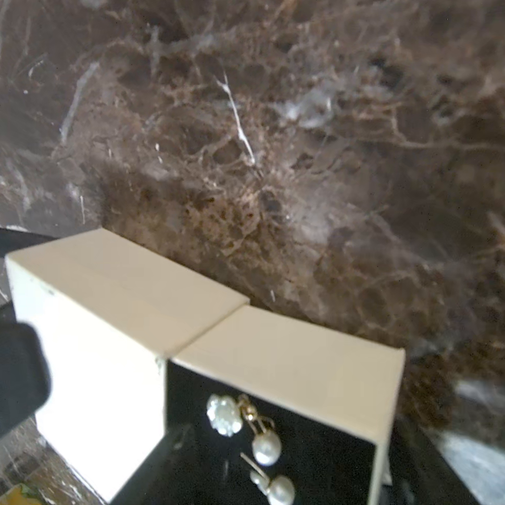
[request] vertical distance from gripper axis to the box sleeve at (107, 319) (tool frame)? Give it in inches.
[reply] up by 1.0
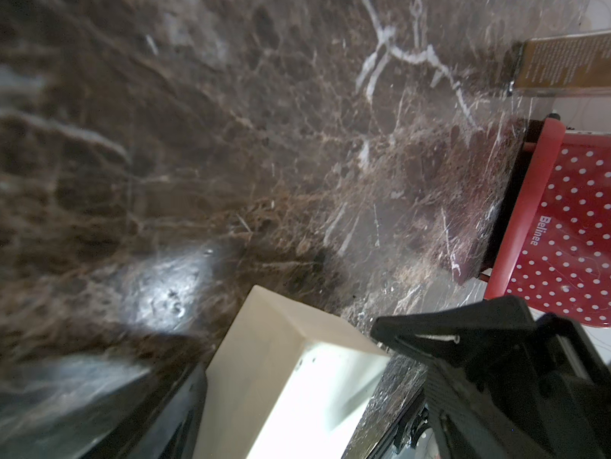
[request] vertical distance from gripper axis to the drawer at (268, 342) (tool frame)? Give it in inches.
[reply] up by 0.5
